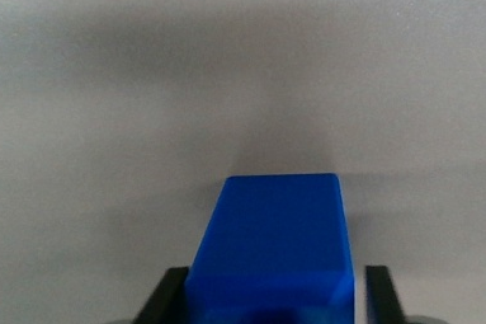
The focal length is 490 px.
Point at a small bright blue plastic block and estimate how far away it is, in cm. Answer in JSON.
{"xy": [272, 278], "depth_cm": 12.9}
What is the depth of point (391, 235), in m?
0.203
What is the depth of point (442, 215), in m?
0.201
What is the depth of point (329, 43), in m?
0.182
